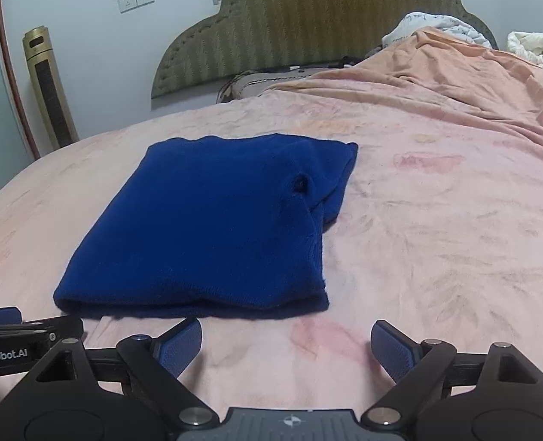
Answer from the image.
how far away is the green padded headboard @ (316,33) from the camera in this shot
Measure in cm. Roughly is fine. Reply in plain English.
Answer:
Roughly 139 centimeters.
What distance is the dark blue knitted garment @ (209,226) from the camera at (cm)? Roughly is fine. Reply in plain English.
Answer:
I'd estimate 23 centimeters.
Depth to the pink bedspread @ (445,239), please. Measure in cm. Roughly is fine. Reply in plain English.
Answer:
21 centimeters.
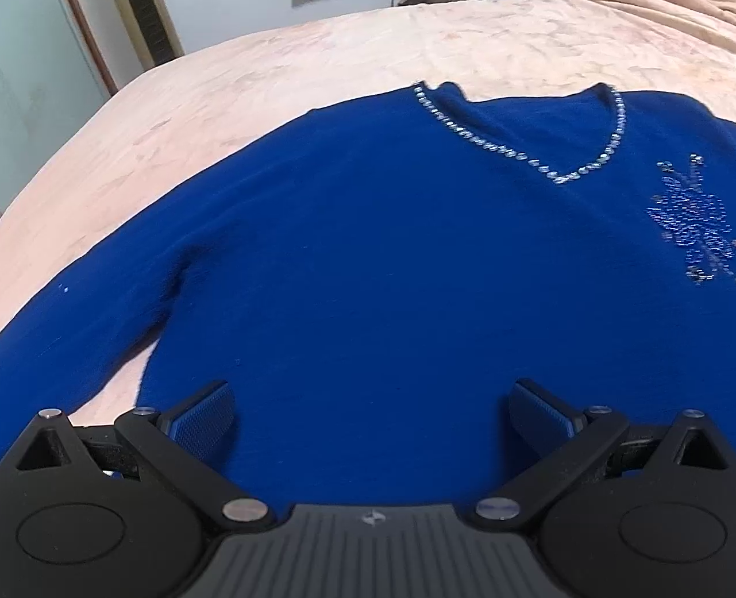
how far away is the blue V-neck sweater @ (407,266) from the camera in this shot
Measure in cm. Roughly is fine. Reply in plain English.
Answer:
Roughly 20 centimeters.
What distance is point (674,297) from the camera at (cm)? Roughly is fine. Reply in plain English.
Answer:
I'd estimate 16 centimeters.
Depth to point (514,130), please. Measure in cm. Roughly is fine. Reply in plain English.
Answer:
26 centimeters.
